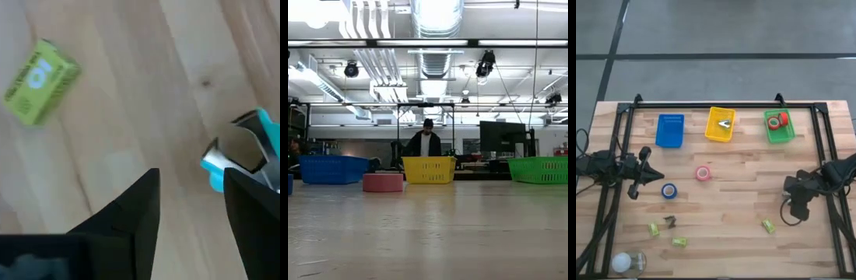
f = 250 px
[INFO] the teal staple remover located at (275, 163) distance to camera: 4.6 inches
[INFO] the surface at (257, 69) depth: 5.2 inches
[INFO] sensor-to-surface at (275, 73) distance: 5.1 inches
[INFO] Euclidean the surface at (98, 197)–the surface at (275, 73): 5.3 inches
